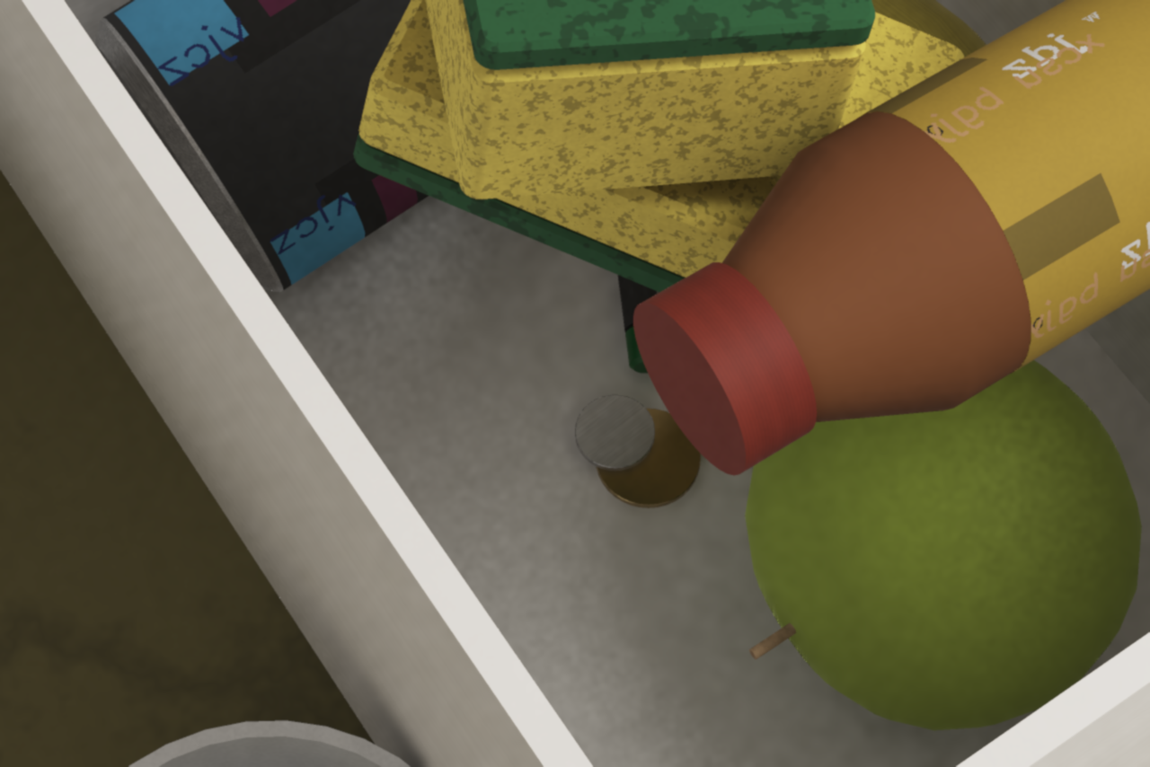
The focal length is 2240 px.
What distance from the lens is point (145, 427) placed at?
0.533 metres

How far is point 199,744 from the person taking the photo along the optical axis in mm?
415

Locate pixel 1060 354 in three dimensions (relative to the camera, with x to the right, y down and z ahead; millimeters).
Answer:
(116, -7, 536)

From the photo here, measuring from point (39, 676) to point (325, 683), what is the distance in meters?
0.065

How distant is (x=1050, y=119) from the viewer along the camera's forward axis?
0.336m

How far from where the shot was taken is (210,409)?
40.9 centimetres

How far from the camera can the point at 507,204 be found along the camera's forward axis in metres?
0.389

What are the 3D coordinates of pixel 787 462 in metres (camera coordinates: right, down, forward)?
(0.043, 0.016, 0.455)

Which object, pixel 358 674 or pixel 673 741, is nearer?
pixel 358 674

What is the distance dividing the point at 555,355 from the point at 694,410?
19.5 centimetres

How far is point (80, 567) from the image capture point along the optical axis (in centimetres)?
51.9

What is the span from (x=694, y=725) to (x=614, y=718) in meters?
0.018

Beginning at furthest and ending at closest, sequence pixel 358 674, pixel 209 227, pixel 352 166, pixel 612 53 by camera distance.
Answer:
pixel 352 166
pixel 358 674
pixel 612 53
pixel 209 227

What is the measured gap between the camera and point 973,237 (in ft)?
1.079

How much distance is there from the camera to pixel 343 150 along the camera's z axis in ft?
1.615

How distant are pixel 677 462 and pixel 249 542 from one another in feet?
0.329

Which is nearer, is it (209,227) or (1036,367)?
(209,227)
